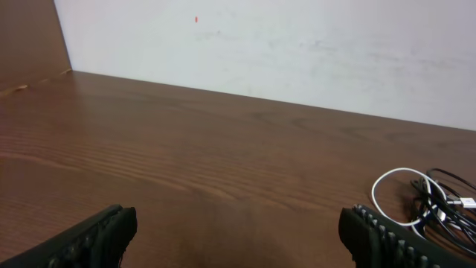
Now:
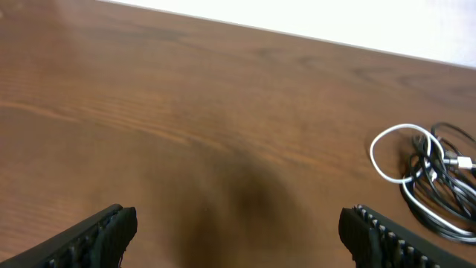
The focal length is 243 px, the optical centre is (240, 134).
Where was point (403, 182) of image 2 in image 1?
[411, 224]
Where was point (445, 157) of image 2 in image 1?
[448, 199]
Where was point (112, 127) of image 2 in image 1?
[114, 176]
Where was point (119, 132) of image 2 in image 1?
[120, 180]
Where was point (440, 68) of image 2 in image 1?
[421, 128]
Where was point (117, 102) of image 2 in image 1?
[121, 154]
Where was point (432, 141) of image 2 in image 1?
[430, 182]
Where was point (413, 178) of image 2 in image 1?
[422, 220]
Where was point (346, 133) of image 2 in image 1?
[345, 181]
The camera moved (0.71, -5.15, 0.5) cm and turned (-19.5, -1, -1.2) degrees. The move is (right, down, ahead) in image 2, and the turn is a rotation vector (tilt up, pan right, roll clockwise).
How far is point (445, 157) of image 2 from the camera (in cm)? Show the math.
In image 1: (448, 199)
Lens distortion: small
Corrected for the turn = (448, 199) rotated by (19.5, 1, 1.2) degrees = (448, 119)
Disparity in y = 119 - 157 = -38 px
Pixels from centre = 119 - 134 = -15 px
Depth = (focal length * move down - pixels from centre * move ahead) / disparity = (243 * (-5.15) - (-15) * 0.5) / (-38) = (-1251.45 - (-7.5)) / (-38) = -1243.95 / (-38) = 32.7 cm
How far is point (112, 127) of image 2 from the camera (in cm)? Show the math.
In image 1: (114, 176)
Lens distortion: small
Corrected for the turn = (114, 176) rotated by (19.5, 1, 1.2) degrees = (119, 90)
Disparity in y = 90 - 127 = -37 px
Pixels from centre = 90 - 134 = -44 px
Depth = (focal length * move down - pixels from centre * move ahead) / disparity = (243 * (-5.15) - (-44) * 0.5) / (-37) = (-1251.45 - (-22)) / (-37) = -1229.45 / (-37) = 33.2 cm
